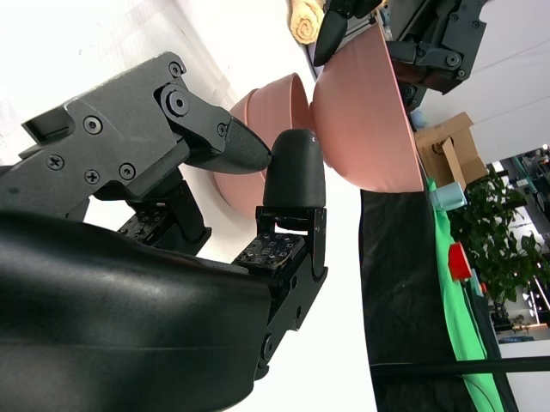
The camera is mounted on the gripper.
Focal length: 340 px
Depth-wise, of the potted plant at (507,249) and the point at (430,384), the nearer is the point at (430,384).
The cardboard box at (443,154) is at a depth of 186.0 cm.
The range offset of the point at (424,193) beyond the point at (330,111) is 74.1 cm.
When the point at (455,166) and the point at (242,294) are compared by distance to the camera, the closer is the point at (242,294).
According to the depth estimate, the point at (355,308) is 50.5 cm from the camera.
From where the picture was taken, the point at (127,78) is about 7.5 cm away.
